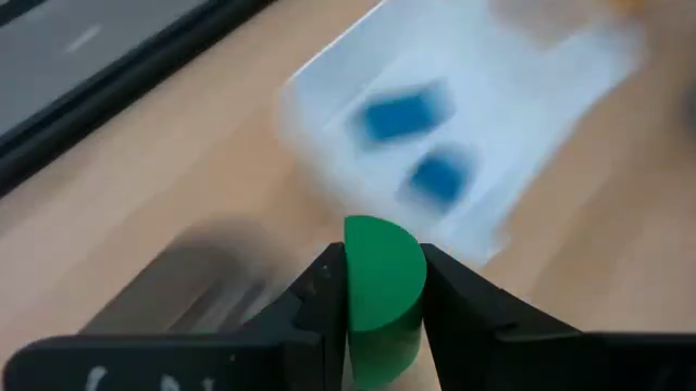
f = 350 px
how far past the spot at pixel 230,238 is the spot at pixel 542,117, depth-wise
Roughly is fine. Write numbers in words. Sixty-five millimetres
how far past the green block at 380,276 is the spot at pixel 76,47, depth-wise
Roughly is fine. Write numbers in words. One hundred sixty-seven millimetres
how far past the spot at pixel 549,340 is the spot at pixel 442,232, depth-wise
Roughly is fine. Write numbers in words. Two hundred eight millimetres
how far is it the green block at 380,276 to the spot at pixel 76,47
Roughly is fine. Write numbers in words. Two hundred ninety-eight millimetres
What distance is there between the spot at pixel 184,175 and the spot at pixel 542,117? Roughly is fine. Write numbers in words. Two hundred eighty-six millimetres
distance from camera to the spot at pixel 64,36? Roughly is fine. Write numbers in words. Two hundred fifty-eight millimetres
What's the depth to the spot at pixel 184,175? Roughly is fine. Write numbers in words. Two hundred thirty-nine millimetres
